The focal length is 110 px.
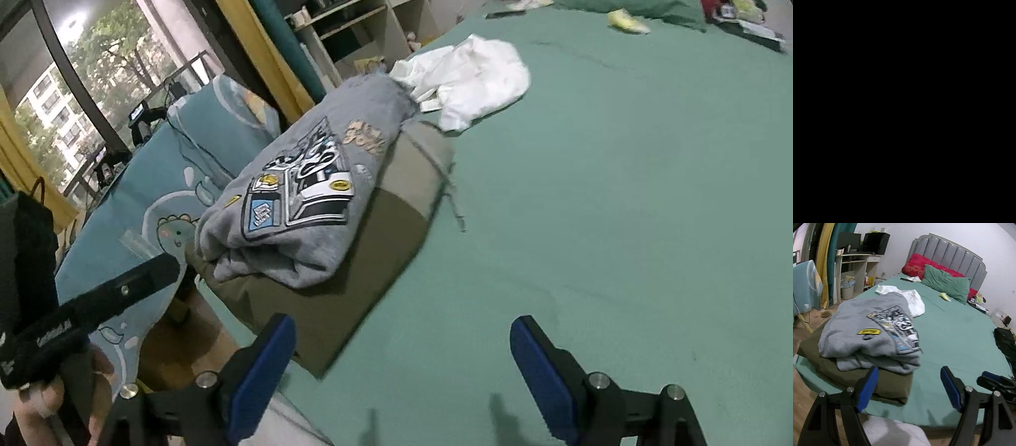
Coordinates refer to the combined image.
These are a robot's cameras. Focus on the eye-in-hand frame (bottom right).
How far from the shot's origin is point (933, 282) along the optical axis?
1226mm

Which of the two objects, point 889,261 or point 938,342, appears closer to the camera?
point 938,342

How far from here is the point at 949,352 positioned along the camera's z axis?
1.319 feet

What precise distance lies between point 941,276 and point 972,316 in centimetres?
69.0

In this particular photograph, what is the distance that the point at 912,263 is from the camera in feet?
4.308

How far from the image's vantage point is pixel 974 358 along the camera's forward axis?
40.5cm

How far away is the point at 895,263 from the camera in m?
1.728

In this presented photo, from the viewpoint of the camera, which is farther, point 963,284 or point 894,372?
point 963,284

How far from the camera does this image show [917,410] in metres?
0.216

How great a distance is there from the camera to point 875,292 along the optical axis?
2.134 ft

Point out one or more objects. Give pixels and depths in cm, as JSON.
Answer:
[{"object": "folded grey hoodie", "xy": [869, 332], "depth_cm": 19.9}, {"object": "olive garment", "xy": [855, 376], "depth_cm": 19.4}, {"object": "white garment", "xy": [910, 298], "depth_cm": 59.0}]

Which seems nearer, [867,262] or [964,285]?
[964,285]

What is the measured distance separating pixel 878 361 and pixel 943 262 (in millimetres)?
2035

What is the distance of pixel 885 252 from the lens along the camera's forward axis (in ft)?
5.216

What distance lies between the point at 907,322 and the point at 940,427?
0.305 m

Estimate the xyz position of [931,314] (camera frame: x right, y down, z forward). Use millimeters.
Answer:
(162, -121, 619)

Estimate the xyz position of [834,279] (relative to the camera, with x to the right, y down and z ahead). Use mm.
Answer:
(-964, -756, 1062)

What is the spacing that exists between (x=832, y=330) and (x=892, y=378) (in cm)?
17.3
